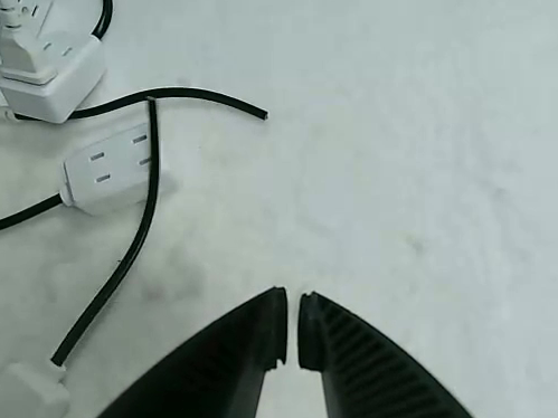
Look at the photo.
Depth-wise, the point at x=144, y=119 exceeds the point at x=520, y=301 by 55 mm.
The scene depth at the point at x=245, y=237 is 244 mm.
Given the point at x=361, y=310 and the point at x=223, y=340, the farther one from the lens is the point at x=361, y=310.
The real-world distance between the point at x=520, y=301 and the point at x=58, y=389 is approximately 211 mm.
The distance separating the point at x=245, y=237 and the point at x=361, y=310 is roughly 65 mm.
Measured from the camera, the point at x=469, y=358 is 213 mm away.
Measured point to point, the point at x=469, y=358 and the point at x=144, y=119 are 198 mm apart.
By my estimate, the point at x=58, y=389 is 232 mm from the camera.
